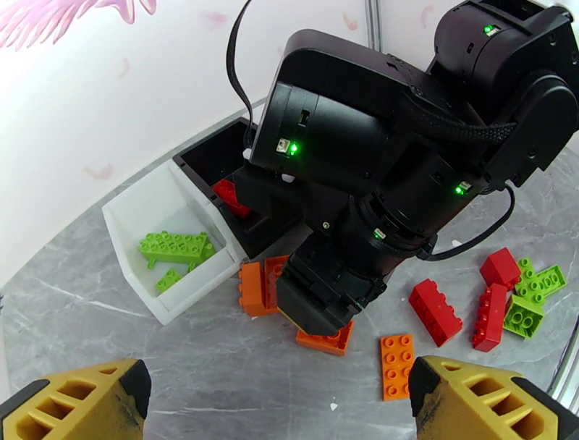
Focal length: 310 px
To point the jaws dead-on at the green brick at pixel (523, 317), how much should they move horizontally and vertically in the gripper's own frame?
right 0.255 metres, down 0.102 metres

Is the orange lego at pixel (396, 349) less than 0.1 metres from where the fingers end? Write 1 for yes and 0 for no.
0

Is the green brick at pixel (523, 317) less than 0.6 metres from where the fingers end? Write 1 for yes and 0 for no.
1

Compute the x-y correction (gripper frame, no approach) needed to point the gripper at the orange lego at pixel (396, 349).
right 0.109 metres, down 0.134 metres

